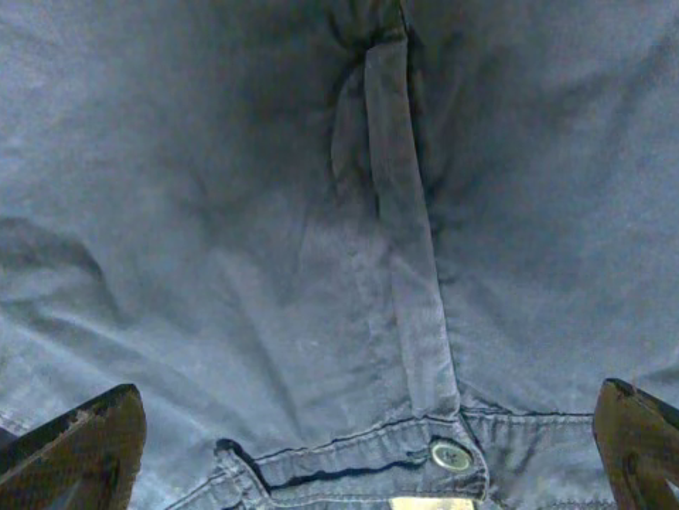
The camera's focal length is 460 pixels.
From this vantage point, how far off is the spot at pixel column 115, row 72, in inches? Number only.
7
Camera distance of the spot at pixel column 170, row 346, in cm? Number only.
21
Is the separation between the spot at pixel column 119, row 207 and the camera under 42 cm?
yes
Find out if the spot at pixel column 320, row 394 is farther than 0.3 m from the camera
no
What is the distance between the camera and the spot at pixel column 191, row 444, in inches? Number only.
9
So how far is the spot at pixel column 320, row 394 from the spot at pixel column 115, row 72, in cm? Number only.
16
